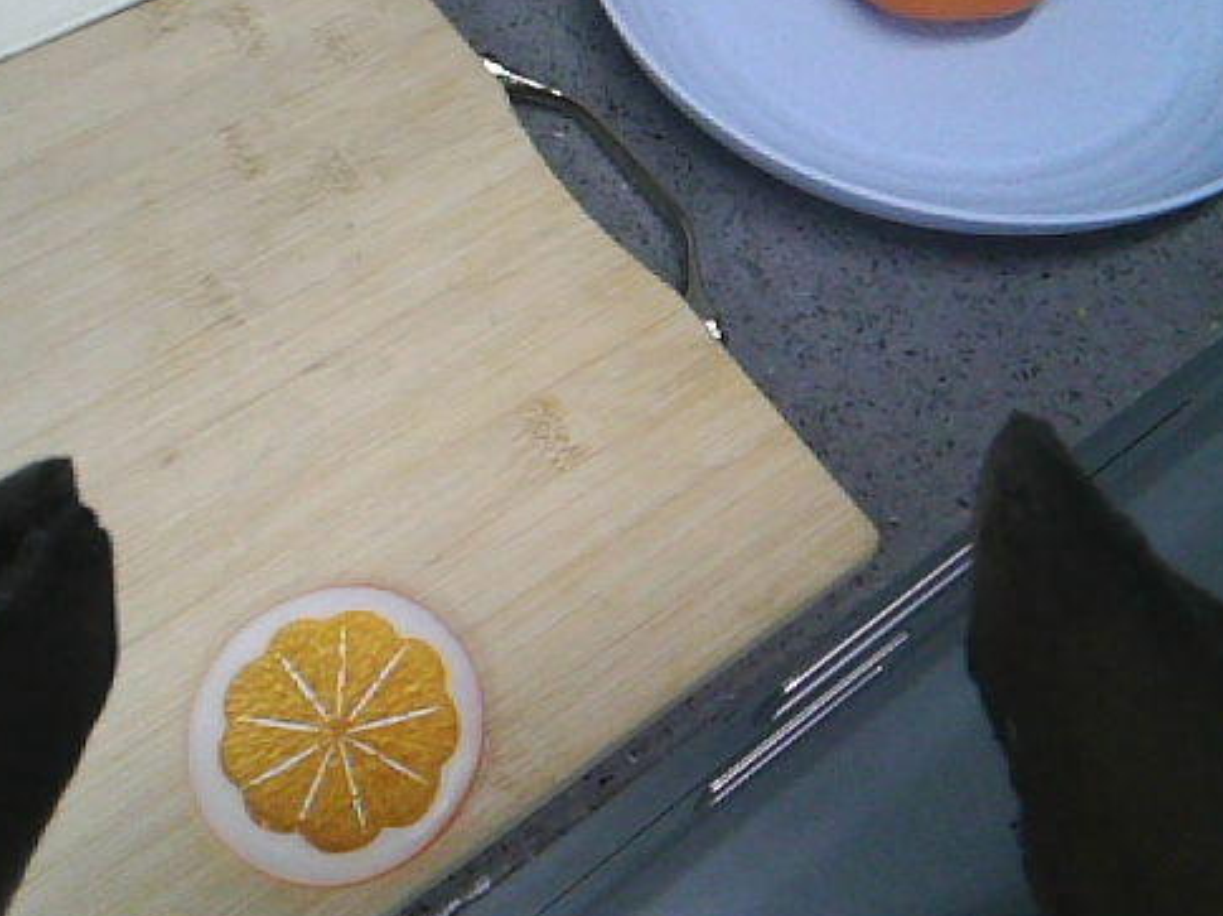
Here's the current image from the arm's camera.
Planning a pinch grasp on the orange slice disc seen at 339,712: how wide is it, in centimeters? 5.7 centimeters
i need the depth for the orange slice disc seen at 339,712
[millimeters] 249 millimeters
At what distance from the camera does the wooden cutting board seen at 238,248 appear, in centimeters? 31.1 centimeters
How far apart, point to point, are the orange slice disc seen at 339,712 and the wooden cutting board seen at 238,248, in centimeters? 11.9 centimeters
